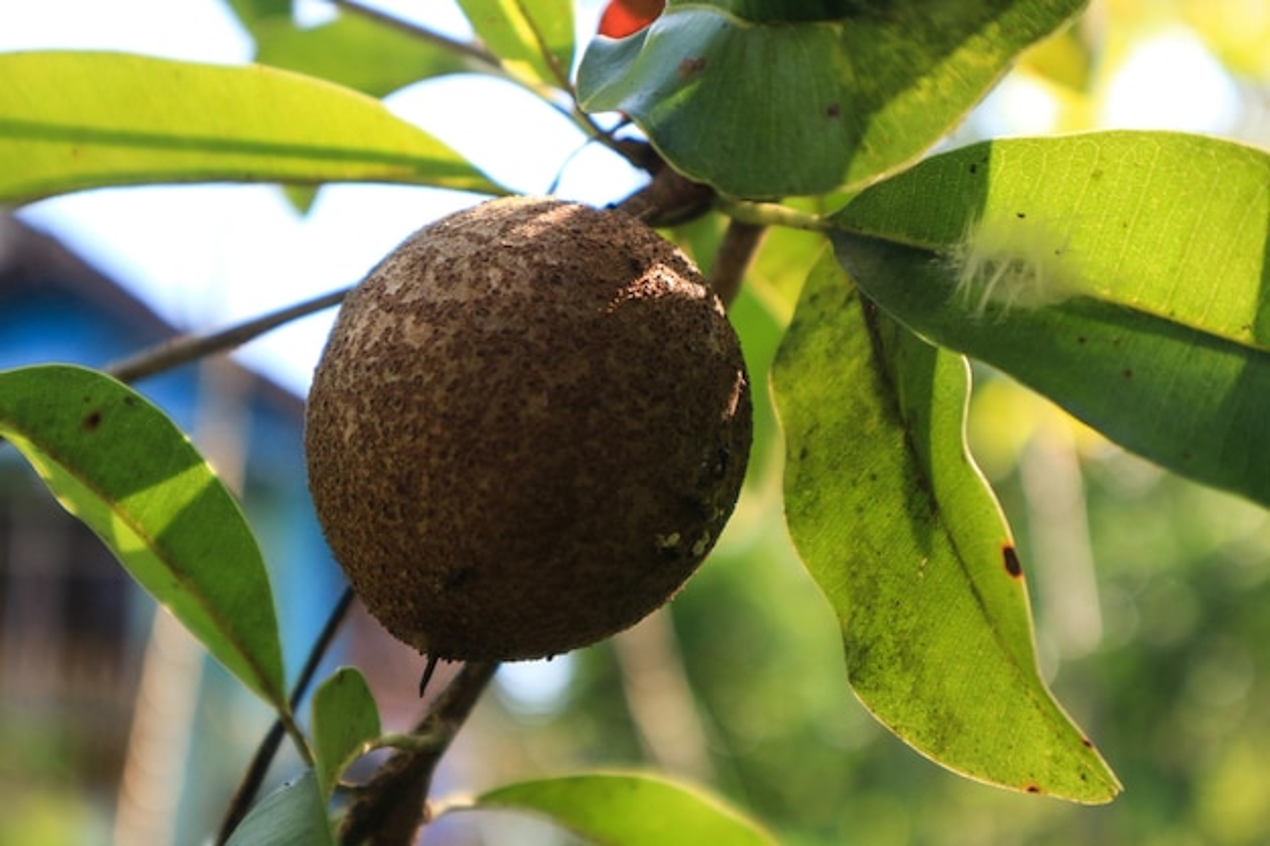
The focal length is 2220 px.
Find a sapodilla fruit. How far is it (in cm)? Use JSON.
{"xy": [524, 429], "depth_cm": 30.8}
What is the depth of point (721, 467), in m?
0.321
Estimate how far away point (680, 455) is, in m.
0.314
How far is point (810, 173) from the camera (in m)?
0.292
